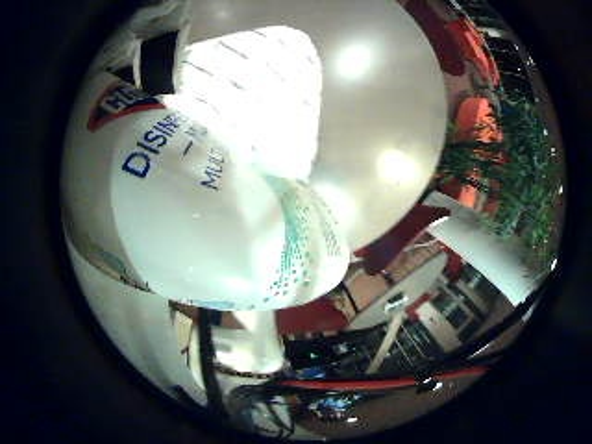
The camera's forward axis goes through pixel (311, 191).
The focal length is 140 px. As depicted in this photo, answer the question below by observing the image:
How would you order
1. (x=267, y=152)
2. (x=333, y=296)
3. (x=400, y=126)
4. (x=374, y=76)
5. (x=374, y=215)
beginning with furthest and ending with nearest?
(x=333, y=296), (x=374, y=215), (x=400, y=126), (x=374, y=76), (x=267, y=152)

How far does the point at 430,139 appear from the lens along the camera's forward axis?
0.337m

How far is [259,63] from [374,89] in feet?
0.792

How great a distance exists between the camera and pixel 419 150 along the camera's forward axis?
1.106ft

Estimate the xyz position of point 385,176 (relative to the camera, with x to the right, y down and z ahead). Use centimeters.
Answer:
(18.2, -2.2, 33.1)

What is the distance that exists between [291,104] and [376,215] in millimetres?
338

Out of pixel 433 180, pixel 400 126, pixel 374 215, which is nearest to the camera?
pixel 400 126

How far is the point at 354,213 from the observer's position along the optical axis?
0.341 metres

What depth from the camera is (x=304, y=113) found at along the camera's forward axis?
22.1 cm

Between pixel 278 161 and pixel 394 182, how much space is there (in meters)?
0.303

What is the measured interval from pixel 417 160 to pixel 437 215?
14.27 inches

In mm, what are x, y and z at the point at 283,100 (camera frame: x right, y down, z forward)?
(-50, -139, 205)

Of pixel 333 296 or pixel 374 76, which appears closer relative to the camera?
pixel 374 76

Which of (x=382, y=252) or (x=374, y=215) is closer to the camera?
(x=374, y=215)

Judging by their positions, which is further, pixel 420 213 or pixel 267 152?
pixel 420 213

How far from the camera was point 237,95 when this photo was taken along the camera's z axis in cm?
18.3

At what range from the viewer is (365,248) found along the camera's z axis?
1.996ft

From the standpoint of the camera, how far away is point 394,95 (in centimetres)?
27.2

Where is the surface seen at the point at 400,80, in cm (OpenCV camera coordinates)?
(22.1, -26.9, 26.3)

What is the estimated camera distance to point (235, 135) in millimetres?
198

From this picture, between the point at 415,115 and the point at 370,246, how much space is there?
557mm

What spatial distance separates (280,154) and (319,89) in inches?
5.28

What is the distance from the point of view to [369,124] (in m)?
0.281
